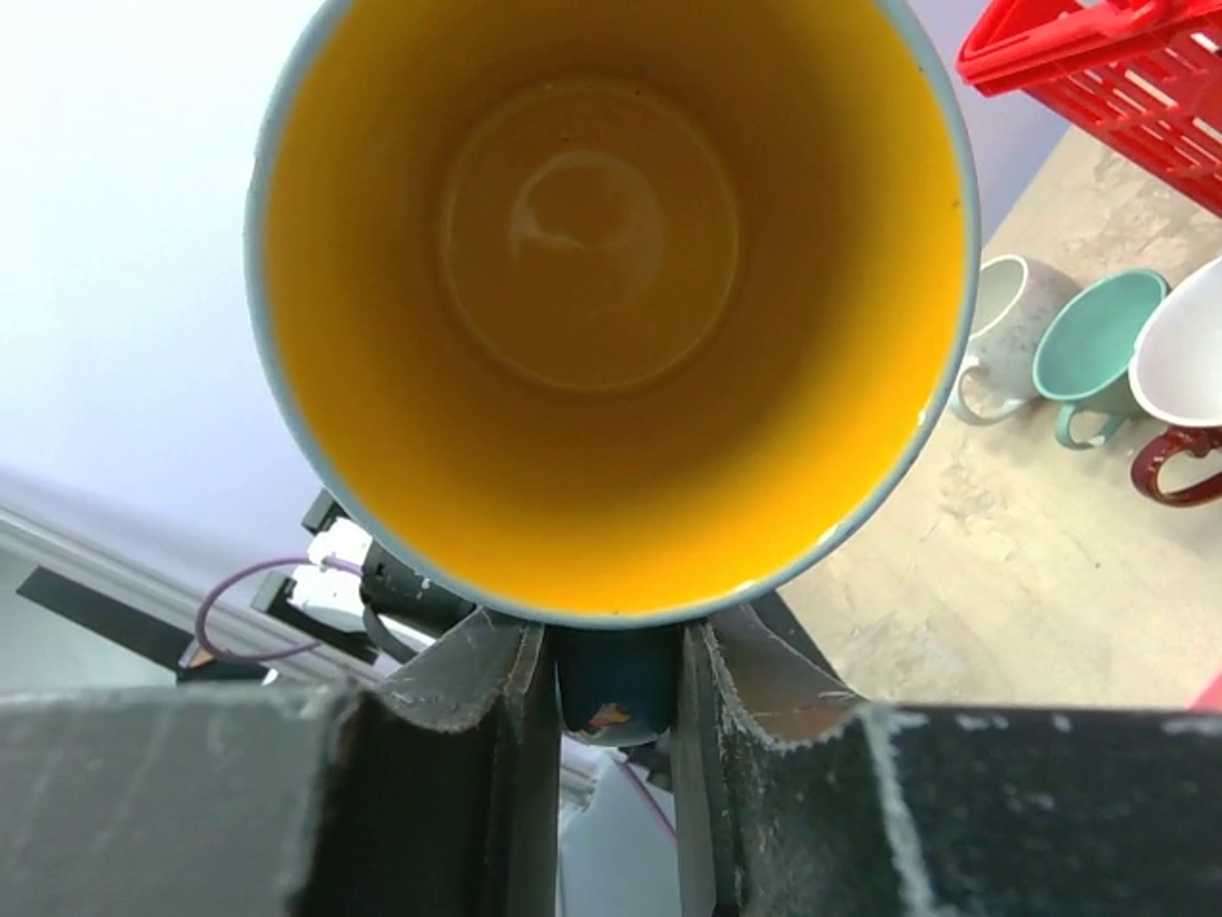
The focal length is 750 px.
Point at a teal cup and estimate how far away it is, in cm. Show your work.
Pixel: (1083, 354)
Opposite edges: (1076, 447), (1111, 275)
Size in the image = √((1111 - 1076)² + (447 - 275)²) = 176 px
Actual size ≈ 11.6 cm
Distance from the camera = focal length × actual size / size in the image = 750 × 11.6 / 176 = 49.4 cm
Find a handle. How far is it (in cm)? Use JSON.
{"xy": [1177, 440], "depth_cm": 37.0}
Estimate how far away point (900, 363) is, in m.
0.096
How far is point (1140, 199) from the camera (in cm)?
58.2
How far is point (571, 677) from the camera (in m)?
0.119
